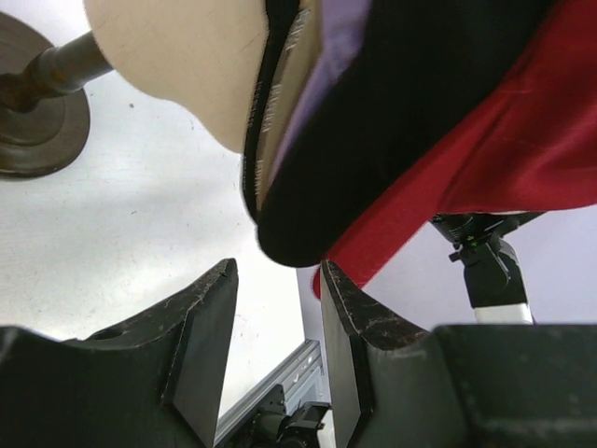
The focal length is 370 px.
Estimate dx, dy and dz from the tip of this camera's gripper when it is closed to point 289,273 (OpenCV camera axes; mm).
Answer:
(1, 85, 673)

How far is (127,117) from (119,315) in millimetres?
252

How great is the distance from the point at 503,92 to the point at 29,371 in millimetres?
142

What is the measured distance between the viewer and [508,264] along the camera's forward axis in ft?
1.317

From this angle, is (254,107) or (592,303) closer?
(254,107)

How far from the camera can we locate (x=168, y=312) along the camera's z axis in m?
0.090

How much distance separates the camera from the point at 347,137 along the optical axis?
149 mm

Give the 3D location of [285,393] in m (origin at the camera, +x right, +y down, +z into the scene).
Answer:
(-0.012, 0.349, 0.769)

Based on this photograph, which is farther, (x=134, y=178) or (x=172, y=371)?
(x=134, y=178)

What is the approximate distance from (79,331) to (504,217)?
485 millimetres

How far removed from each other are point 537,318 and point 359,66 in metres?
0.742

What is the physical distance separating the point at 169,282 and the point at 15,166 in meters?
0.239

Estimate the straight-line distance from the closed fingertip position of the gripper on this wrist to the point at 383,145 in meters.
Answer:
0.067

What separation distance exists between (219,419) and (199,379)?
578 mm

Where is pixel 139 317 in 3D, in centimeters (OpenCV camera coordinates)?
(-3.6, 2.1, 8.7)

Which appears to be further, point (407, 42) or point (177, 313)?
point (407, 42)

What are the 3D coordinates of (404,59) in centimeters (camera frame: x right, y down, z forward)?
(3.8, -5.7, 12.3)

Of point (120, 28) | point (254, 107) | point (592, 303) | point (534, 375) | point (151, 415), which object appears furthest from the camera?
point (592, 303)

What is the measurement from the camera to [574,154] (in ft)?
0.468

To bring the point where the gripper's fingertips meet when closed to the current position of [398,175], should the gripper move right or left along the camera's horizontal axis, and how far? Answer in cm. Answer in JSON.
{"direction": "right", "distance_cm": 5.3}

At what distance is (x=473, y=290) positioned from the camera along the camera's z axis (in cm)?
42.0

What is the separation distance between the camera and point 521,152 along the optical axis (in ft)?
0.461

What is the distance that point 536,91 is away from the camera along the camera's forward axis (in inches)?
4.75

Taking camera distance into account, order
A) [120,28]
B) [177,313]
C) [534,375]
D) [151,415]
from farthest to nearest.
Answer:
[120,28]
[177,313]
[151,415]
[534,375]

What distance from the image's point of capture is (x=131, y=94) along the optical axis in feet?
1.577

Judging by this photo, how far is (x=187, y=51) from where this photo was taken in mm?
181

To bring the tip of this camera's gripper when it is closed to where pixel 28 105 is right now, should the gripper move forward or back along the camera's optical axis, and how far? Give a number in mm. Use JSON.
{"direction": "forward", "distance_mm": 184}
